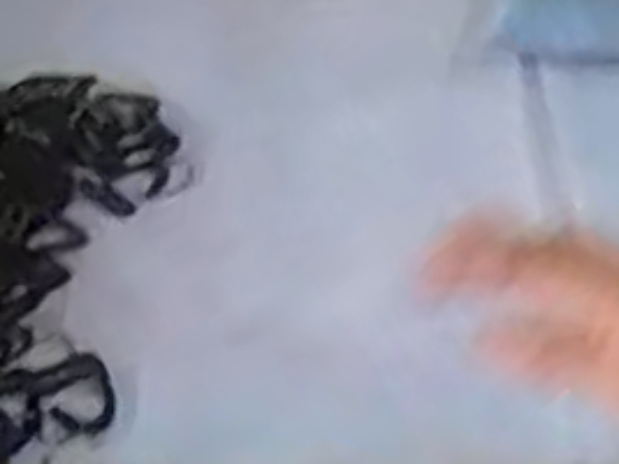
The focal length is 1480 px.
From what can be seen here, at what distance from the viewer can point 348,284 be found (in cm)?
67.0

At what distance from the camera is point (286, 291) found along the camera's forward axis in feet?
2.188

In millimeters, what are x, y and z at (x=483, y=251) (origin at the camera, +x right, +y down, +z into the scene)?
(63, 7, 548)

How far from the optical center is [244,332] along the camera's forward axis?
0.645 metres

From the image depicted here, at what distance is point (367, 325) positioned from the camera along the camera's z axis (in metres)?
0.644

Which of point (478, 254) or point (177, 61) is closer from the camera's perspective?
point (478, 254)

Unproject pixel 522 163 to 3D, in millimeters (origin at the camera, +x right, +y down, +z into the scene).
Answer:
(108, -35, 764)

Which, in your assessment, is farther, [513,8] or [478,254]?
[513,8]

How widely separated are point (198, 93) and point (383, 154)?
0.115 metres

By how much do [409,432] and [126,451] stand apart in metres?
0.112

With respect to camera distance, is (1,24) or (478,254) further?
(1,24)

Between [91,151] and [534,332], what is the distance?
30.7 cm

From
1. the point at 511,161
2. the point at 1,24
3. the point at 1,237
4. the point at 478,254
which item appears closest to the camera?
the point at 478,254

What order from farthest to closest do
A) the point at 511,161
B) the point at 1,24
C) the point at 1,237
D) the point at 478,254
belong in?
the point at 1,24, the point at 511,161, the point at 1,237, the point at 478,254

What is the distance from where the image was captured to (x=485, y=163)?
2.503 feet

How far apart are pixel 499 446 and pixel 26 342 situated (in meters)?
0.204

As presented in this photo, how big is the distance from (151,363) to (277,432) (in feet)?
0.219

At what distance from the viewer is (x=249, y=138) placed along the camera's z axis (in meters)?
0.771

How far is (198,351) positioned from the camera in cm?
63.5

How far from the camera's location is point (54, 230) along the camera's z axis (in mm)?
695

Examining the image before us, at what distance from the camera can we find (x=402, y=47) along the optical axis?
83.0 cm

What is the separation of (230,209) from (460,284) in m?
0.203

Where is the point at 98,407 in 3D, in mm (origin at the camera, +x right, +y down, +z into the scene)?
(-86, 72, 606)
